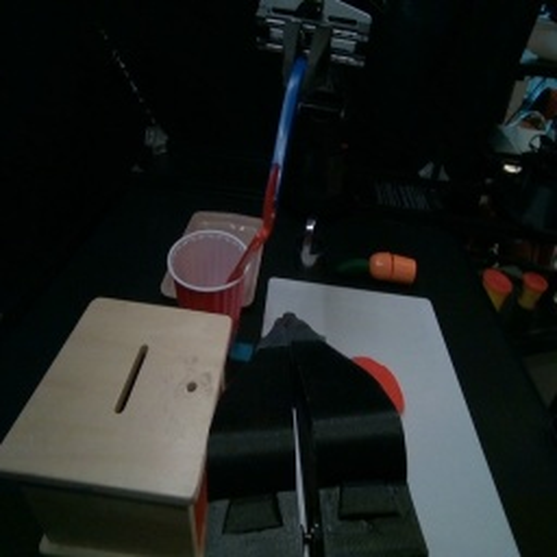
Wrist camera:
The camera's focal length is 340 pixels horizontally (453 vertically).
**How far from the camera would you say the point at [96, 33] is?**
626 mm

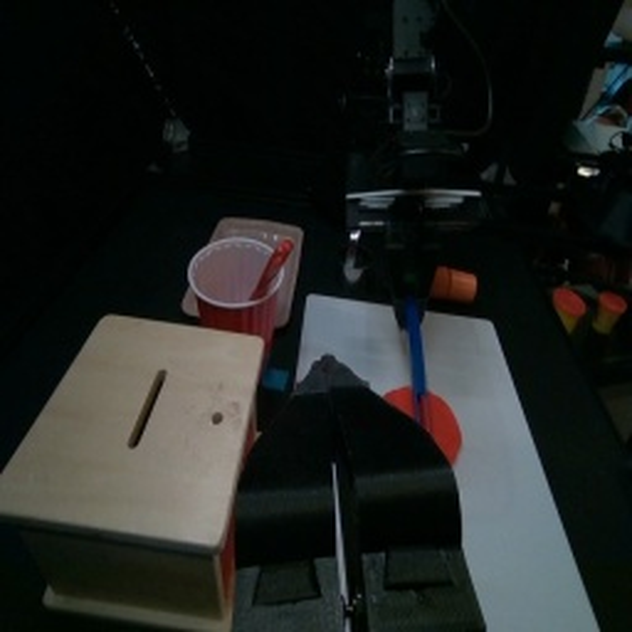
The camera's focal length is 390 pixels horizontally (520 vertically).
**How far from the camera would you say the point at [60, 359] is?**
454 mm

